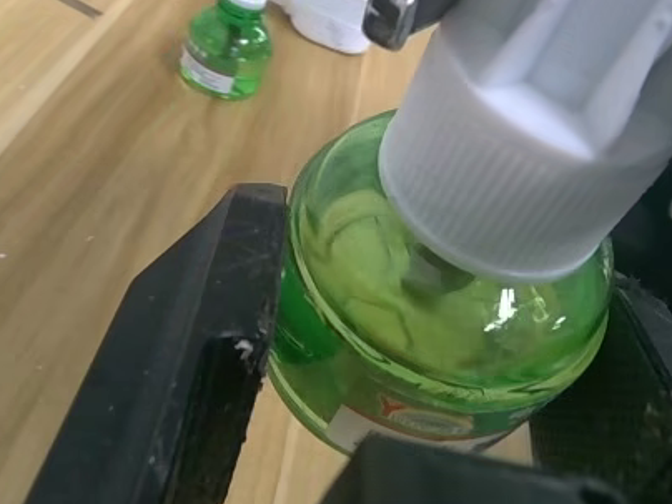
Comparing pixel (x=75, y=255) and pixel (x=607, y=426), the more distant object is pixel (x=75, y=255).
Seen from the camera, of pixel (x=311, y=14) and pixel (x=155, y=361) the further one is pixel (x=311, y=14).
The distance between the lens and pixel (x=187, y=62) is 0.345 m.
